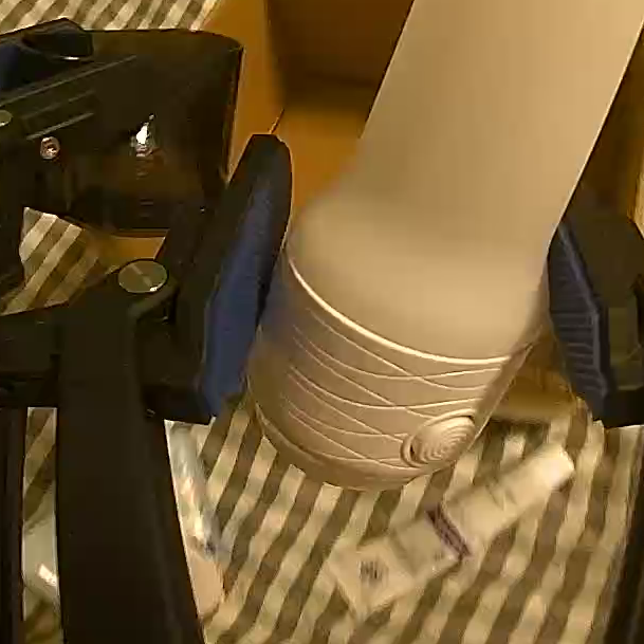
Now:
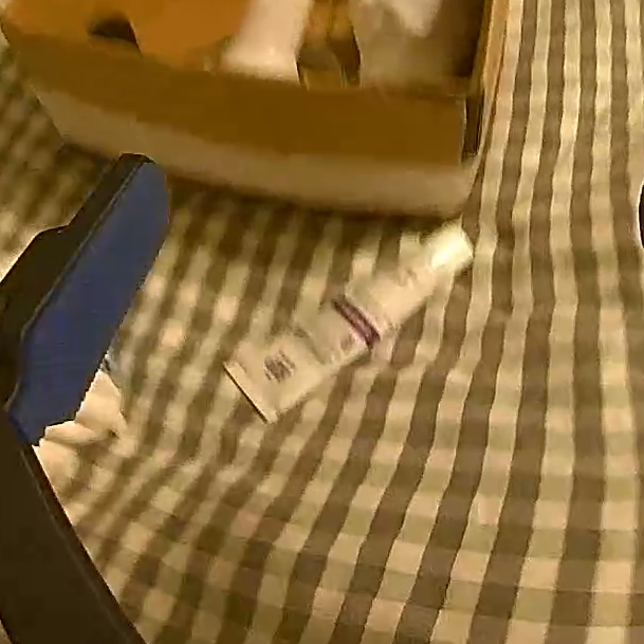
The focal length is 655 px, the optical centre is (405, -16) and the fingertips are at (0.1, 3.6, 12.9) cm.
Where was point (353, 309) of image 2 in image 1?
[448, 524]
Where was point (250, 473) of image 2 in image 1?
out of view
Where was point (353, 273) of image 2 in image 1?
[454, 479]
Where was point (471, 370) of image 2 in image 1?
[550, 597]
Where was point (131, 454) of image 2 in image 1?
[231, 626]
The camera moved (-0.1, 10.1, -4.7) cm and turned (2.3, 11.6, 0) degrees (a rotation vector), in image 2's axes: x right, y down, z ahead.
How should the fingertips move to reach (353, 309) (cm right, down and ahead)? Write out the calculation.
Match in image 1: (448, 524)
Lens distortion: too large to triangulate
Depth by eye ≈ 24.0 cm
Right of the camera ≈ -2.1 cm
Down from the camera ≈ 13.1 cm
From the fingertips = (right, down, depth) − fingertips = (-2.1, 13.1, 24.0) − (0.1, 3.6, 12.9) = (-2.2, 9.5, 11.1) cm
Would the fingertips close on that exact spot? no
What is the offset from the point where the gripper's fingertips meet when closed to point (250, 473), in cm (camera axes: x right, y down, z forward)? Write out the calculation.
Match in image 1: out of view, so can't triangulate
Depth by eye ≈ 17.3 cm
Right of the camera ≈ -5.3 cm
Down from the camera ≈ 16.7 cm
From the fingertips = (right, down, depth) − fingertips = (-5.3, 16.7, 17.3) − (0.1, 3.6, 12.9) = (-5.4, 13.1, 4.4) cm
Would the fingertips close on that exact spot? no
